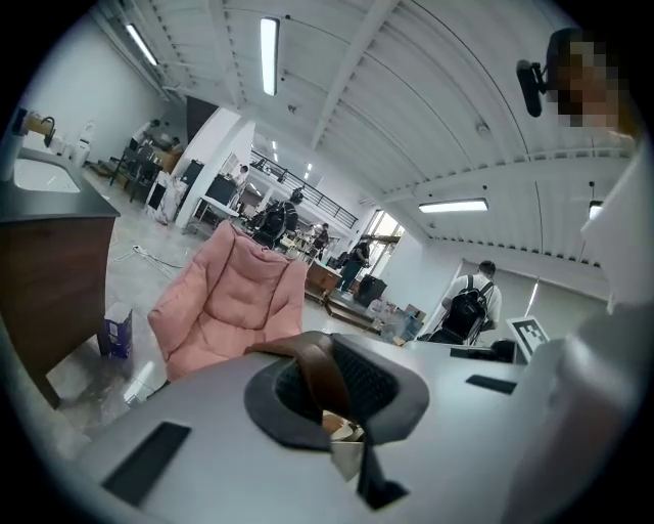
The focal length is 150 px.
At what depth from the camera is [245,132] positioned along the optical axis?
2494 mm

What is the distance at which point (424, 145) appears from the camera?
1.539m

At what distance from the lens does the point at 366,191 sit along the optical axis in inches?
123.89

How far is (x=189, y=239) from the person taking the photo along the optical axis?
2125 millimetres

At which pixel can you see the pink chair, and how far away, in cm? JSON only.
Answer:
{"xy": [230, 308], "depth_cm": 74.2}

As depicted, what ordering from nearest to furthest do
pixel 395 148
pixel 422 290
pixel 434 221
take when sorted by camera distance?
pixel 395 148 < pixel 434 221 < pixel 422 290

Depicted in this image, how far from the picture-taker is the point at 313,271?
118.69 inches

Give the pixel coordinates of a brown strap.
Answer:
(322,374)

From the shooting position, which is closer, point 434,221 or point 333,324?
point 333,324

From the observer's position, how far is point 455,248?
309.0cm

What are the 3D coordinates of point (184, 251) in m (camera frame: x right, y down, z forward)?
(-2.032, -0.137, 1.734)

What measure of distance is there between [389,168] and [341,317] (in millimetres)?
2932

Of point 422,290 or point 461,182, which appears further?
point 422,290

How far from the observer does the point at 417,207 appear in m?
2.950

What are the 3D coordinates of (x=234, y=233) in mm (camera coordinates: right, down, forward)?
(-563, -164, 849)

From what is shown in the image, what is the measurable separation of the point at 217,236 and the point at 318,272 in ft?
7.688

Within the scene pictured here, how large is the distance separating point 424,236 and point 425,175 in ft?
7.157

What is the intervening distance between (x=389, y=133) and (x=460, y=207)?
4.633 feet

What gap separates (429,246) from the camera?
12.301 ft
